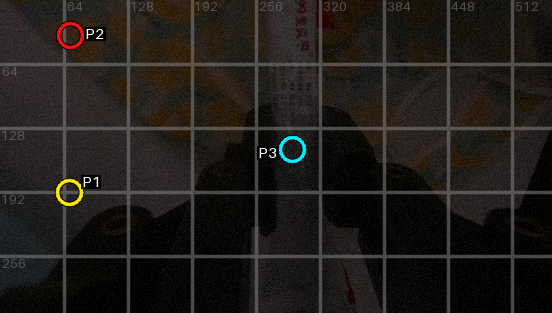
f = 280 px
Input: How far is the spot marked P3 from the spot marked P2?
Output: It's about 23.1 cm.
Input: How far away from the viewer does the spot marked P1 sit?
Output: It's 19.7 cm away.
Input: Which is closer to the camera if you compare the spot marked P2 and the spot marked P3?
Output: Should be the spot marked P3.
